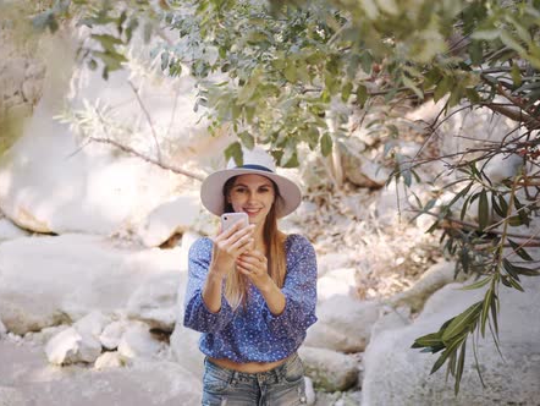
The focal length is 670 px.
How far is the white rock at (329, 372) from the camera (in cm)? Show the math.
Edge pixels: (301, 360), (360, 370)
Physical size: about 27.7 cm
Size in pixels = sqrt((360 - 301)^2 + (370 - 360)^2) = 60 px
Distance from the camera = focal length * physical size / size in pixels = 670 * 27.7 / 60 = 309.3 cm
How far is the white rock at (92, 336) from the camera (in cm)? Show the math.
Edge pixels: (92, 311), (92, 362)
Physical size: about 30.4 cm
Size in pixels = 362 - 311 = 51 px
Distance from the camera = focal length * physical size / size in pixels = 670 * 30.4 / 51 = 399.4 cm
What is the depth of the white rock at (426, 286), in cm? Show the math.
Edge pixels: (394, 308), (454, 262)
Physical size: about 37.9 cm
Size in pixels = sqrt((454 - 394)^2 + (308 - 262)^2) = 76 px
Distance from the camera = focal length * physical size / size in pixels = 670 * 37.9 / 76 = 334.1 cm
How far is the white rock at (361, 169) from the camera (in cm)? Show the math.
Edge pixels: (340, 156), (388, 178)
Physical size: about 36.1 cm
Size in pixels = sqrt((388 - 340)^2 + (178 - 156)^2) = 53 px
Distance from the camera = focal length * physical size / size in pixels = 670 * 36.1 / 53 = 456.4 cm
